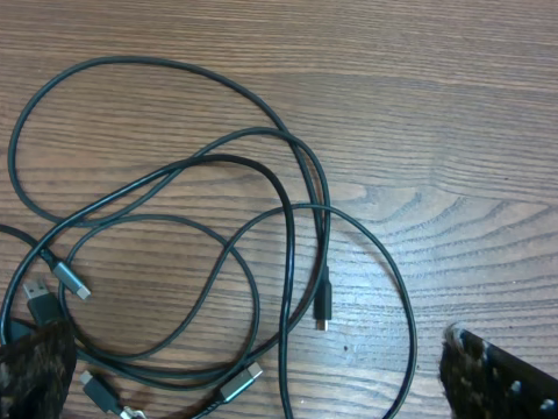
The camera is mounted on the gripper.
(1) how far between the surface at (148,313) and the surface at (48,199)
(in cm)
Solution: 10.9
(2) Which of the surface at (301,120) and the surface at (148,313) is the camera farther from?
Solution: surface at (301,120)
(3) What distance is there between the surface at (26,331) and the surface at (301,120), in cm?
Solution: 23.4
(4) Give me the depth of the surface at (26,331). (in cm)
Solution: 23.2
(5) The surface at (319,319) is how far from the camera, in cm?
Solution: 24.6
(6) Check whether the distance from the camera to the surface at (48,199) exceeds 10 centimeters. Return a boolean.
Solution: true
